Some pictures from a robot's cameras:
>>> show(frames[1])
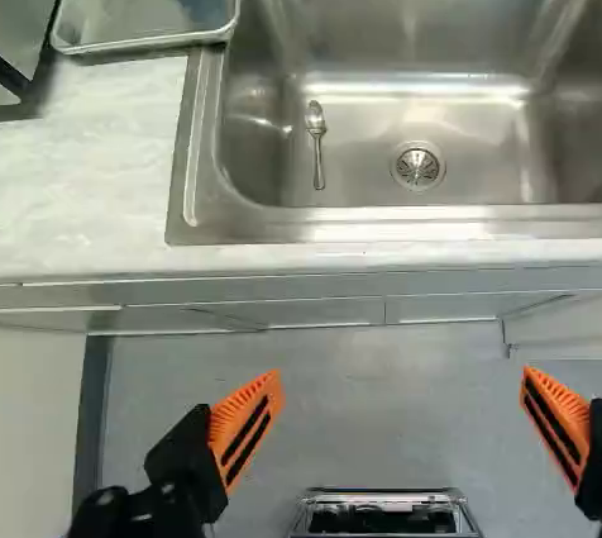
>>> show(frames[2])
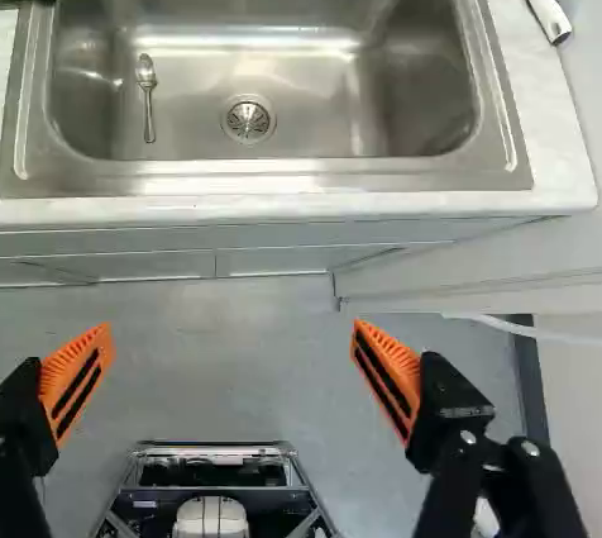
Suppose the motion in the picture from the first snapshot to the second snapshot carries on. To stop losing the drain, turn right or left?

Left.

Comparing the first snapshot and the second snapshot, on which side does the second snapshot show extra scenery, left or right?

Right.

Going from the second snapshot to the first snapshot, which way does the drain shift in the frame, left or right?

Right.

